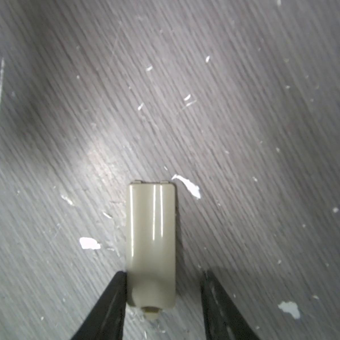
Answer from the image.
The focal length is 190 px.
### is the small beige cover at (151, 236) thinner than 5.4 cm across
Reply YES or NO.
YES

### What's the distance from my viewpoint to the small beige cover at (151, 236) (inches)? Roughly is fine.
That's 3 in.

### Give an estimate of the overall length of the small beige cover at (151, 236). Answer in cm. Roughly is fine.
I make the small beige cover at (151, 236) about 6 cm.

